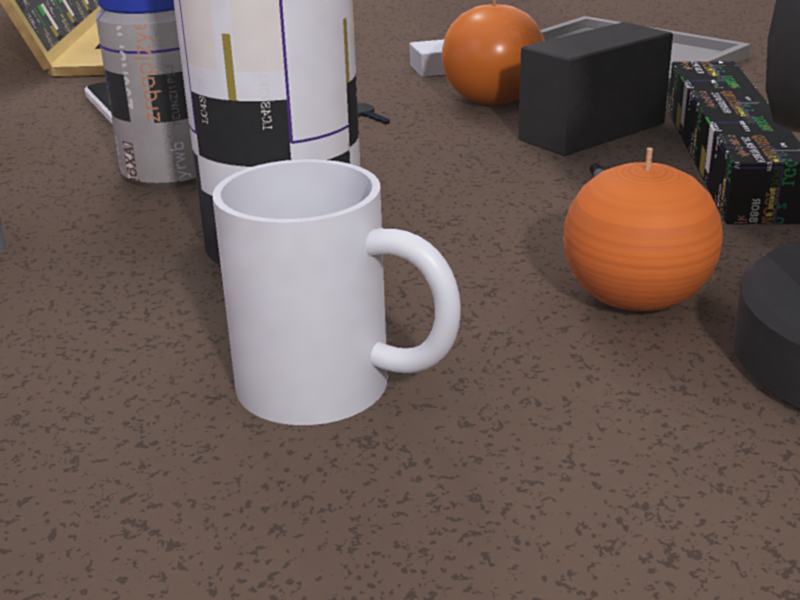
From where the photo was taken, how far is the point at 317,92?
0.504m

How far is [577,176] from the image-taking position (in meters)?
0.653

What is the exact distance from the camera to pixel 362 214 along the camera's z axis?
391mm

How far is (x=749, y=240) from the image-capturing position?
1.848 feet

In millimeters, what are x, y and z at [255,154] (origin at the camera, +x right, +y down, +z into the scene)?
(-71, -71, 510)

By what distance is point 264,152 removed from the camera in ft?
1.670

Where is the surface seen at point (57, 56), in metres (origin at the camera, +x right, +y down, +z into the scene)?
(-0.296, -0.210, 0.897)

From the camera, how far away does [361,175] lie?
1.383 ft

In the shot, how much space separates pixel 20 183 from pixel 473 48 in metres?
0.324

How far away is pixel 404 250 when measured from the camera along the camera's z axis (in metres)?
0.390

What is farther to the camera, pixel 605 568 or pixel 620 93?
pixel 620 93

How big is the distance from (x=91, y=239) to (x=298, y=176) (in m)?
0.201

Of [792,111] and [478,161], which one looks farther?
[478,161]

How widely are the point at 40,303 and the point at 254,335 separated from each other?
16.8 centimetres

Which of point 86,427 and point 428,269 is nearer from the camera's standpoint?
point 428,269

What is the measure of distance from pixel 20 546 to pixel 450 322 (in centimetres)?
17.3

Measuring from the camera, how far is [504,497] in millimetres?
376
